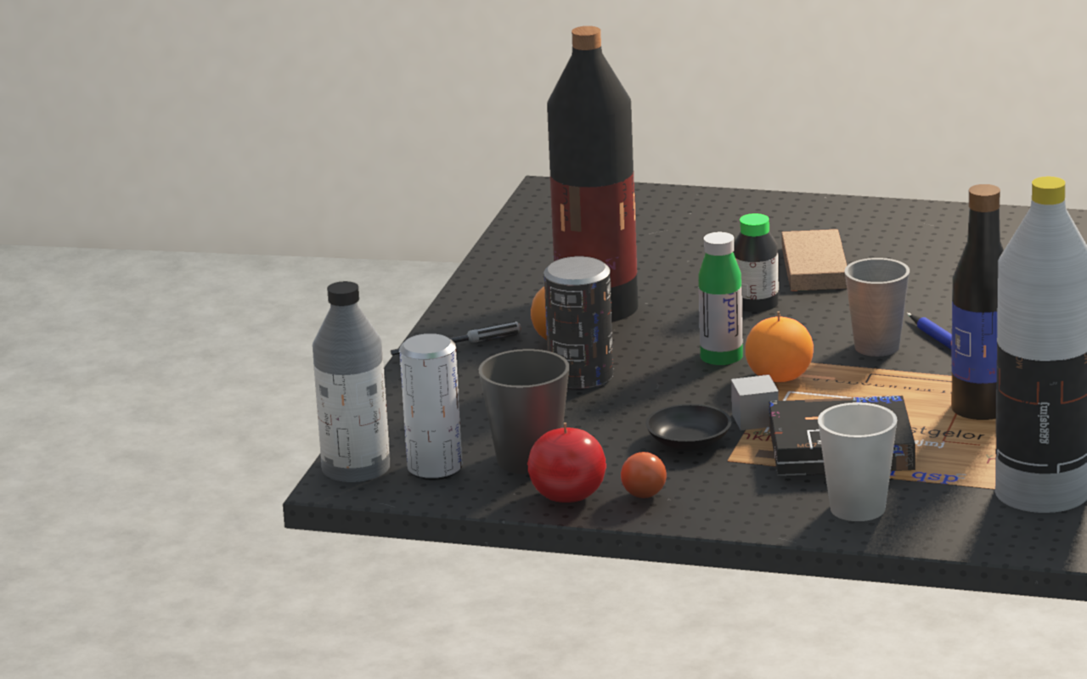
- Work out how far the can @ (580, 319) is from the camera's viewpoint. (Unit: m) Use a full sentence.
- The camera's distance to the can @ (580, 319) comes out to 3.36m.
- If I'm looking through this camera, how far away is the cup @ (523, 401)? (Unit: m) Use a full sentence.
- The camera is separated from the cup @ (523, 401) by 3.18m.
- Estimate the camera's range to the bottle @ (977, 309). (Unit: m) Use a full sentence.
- From where the picture was taken, the bottle @ (977, 309) is about 3.24m away.
